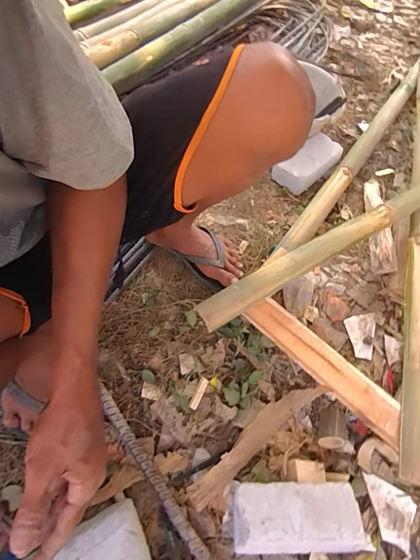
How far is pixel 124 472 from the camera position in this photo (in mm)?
592

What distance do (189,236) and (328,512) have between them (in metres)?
0.508

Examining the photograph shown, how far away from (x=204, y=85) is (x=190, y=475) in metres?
0.608

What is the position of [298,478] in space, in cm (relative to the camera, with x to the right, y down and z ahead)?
(14.0, 30.6, 54.1)

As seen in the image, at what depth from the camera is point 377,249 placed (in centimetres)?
80.3

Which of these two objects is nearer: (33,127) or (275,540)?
(33,127)

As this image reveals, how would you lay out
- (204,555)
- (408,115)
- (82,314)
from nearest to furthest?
1. (82,314)
2. (204,555)
3. (408,115)

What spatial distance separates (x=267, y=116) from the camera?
0.326 m

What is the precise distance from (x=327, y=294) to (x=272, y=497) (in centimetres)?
42.5

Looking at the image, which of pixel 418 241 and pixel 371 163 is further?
pixel 371 163

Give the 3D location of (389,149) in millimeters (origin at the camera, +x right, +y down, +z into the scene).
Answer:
(604, -442, 1032)

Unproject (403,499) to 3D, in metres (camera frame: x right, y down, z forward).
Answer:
(0.331, 0.371, 0.582)

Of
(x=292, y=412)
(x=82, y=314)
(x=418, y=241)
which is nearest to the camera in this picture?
(x=82, y=314)

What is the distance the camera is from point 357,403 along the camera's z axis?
1.907 feet

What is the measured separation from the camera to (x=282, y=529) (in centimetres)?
48.6

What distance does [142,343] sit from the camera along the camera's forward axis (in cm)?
69.5

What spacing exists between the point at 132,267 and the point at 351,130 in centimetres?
87.9

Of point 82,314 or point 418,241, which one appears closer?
point 82,314

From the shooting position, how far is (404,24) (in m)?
1.471

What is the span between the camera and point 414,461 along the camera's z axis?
52.4 centimetres

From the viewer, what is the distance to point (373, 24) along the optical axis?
145.4cm

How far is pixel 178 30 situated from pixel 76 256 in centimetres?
103.0

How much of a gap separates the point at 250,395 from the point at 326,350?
16.9 cm
